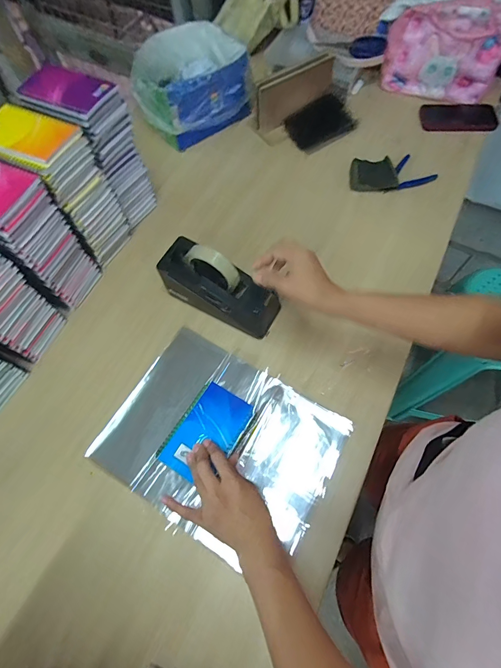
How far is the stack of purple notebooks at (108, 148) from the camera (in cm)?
63.1
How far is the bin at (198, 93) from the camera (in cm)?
81.5
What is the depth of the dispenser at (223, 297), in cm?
57.6
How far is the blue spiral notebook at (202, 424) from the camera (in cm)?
49.2
